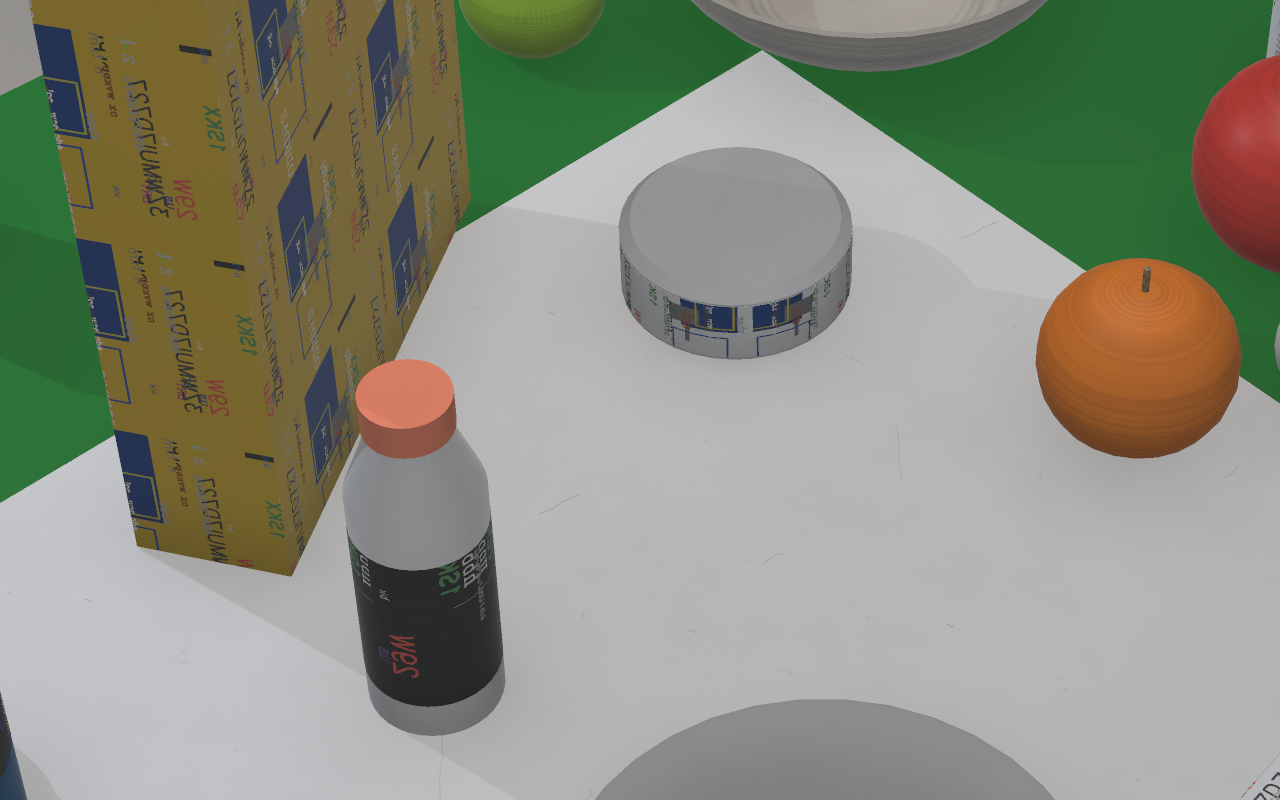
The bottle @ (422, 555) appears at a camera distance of 105.7 cm.
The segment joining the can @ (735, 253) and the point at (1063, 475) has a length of 14.2 cm.
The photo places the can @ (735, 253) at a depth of 122.7 cm.
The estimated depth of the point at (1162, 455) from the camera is 118.0 cm.
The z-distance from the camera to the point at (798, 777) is 109.1 cm.
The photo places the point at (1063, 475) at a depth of 119.3 cm.
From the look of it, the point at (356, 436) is 121.4 cm from the camera.
